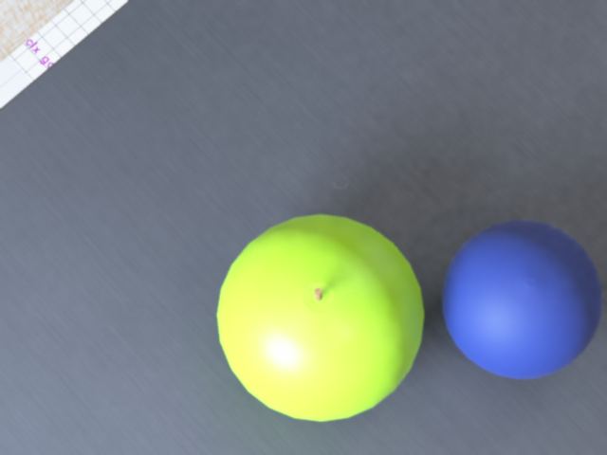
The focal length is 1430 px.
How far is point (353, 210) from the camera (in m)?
0.551
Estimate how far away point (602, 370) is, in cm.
53.2
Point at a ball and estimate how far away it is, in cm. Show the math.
Position in the image: (522, 299)
Opposite edges: (522, 220), (522, 378)
Span in the image = 378 - 220 = 158 px
Physical span ≈ 5.5 cm
Distance from the camera = focal length · physical span / span in the image = 1430 · 5.5 / 158 = 49.8 cm
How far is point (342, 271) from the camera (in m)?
0.478
